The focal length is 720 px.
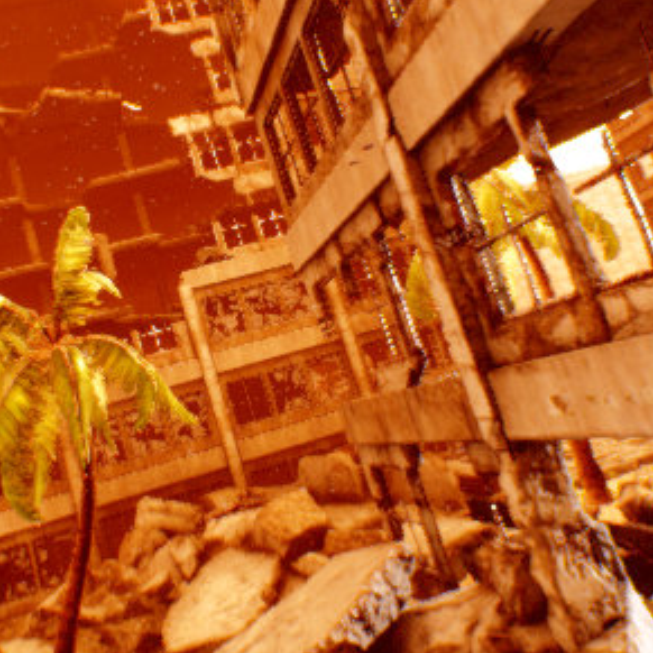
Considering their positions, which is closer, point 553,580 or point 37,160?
point 553,580

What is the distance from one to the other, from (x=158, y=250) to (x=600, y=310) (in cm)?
2553

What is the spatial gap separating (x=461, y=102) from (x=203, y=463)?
18880mm

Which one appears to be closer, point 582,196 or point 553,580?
point 553,580

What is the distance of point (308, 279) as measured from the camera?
12.1 meters

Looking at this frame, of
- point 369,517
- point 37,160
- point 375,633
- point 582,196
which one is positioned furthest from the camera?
point 582,196

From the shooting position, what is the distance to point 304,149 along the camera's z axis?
35.4 feet

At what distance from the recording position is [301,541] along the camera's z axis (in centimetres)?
1746

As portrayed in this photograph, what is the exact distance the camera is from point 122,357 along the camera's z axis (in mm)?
12101

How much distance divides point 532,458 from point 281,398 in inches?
999

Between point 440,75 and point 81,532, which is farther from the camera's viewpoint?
point 81,532

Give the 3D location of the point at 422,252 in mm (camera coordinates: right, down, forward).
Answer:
(949, -795, 7619)

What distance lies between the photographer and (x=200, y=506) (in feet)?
72.4

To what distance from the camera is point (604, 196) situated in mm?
83654

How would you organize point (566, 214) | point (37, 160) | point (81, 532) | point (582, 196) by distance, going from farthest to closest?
point (582, 196), point (37, 160), point (81, 532), point (566, 214)

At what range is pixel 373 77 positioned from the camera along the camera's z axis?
7556mm

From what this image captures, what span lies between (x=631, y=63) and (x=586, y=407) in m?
3.51

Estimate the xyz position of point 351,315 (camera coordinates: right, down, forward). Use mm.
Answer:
(713, -482, 25741)

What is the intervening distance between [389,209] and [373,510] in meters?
12.4

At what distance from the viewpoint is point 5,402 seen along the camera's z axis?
11.2 m

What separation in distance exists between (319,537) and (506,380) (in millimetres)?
11897

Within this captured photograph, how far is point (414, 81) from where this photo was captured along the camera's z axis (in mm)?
6945

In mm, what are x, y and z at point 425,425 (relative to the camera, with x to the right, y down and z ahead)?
(1120, 1153, 9012)
